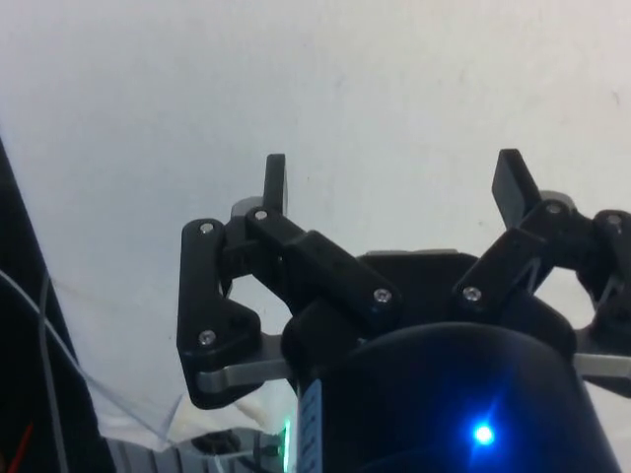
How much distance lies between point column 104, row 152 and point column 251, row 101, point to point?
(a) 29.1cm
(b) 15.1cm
(b) 15.1cm

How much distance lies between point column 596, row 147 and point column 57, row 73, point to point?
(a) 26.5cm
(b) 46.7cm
(b) 46.7cm

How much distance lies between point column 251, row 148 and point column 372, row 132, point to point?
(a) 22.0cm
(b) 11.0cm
(b) 11.0cm

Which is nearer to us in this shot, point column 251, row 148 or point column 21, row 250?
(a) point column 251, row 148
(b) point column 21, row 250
(a) point column 251, row 148

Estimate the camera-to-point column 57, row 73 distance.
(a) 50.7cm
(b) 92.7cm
(a) 50.7cm

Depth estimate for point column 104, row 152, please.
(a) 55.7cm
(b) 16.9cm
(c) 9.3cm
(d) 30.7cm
(a) 55.7cm

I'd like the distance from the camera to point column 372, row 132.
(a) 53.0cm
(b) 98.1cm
(a) 53.0cm

